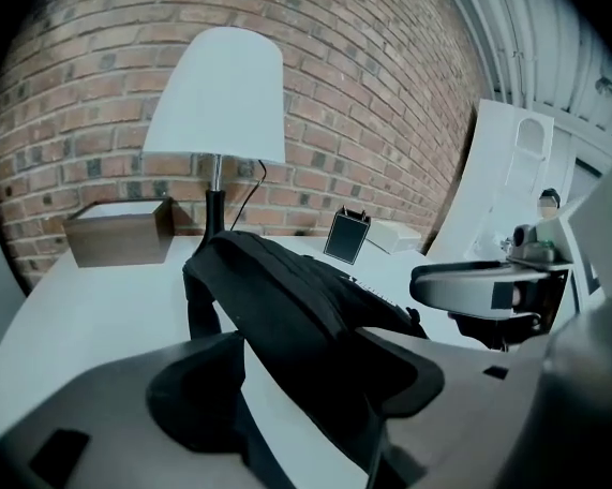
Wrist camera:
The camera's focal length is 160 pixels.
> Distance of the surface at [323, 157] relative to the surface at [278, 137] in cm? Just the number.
26.4
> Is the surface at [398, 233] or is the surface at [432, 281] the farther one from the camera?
surface at [398, 233]
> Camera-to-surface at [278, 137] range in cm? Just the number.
19.8
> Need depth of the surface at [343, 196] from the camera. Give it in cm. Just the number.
53.0
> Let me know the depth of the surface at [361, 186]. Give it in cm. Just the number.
54.4
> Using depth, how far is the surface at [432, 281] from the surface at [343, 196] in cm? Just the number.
47.4
